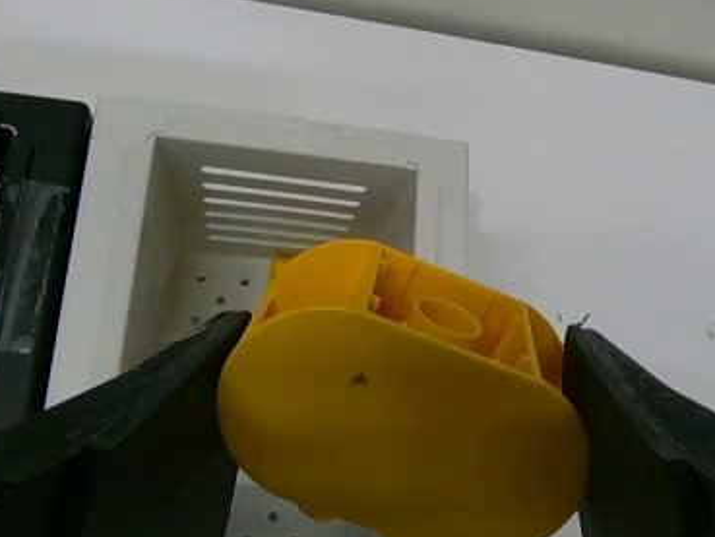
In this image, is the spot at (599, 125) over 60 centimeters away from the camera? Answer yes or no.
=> no
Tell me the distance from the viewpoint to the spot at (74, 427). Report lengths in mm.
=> 94
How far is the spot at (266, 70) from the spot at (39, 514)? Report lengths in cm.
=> 32.0
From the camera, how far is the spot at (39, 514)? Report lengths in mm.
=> 75
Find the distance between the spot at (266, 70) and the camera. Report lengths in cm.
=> 37.2
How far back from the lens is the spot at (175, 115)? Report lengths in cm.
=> 21.7
